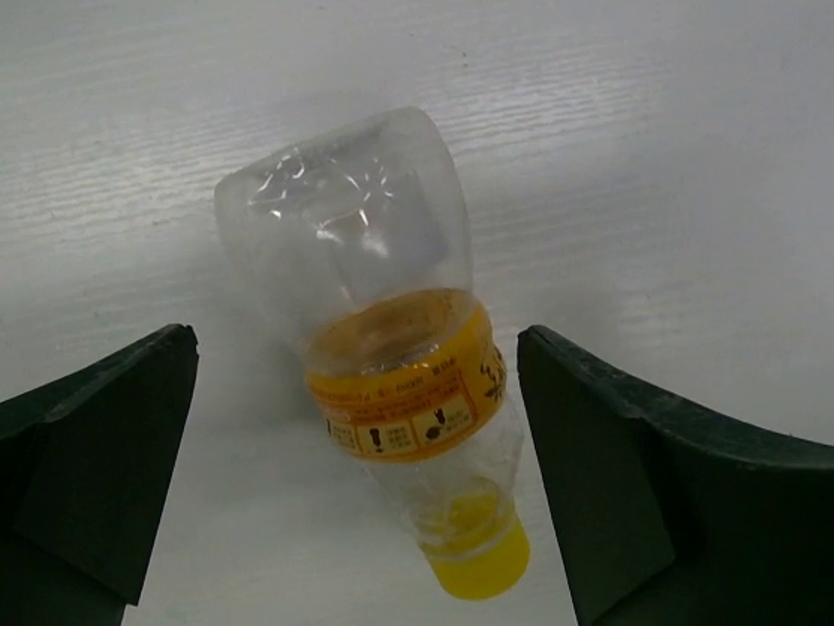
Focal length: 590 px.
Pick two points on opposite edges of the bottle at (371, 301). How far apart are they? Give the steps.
Real size ≈ 15.2 cm
Edges: (315, 140), (477, 598)
Size in pixels = √((477 − 315)² + (598 − 140)²) = 486 px
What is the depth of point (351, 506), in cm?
20.8
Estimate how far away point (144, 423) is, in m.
0.118
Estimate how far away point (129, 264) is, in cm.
19.4
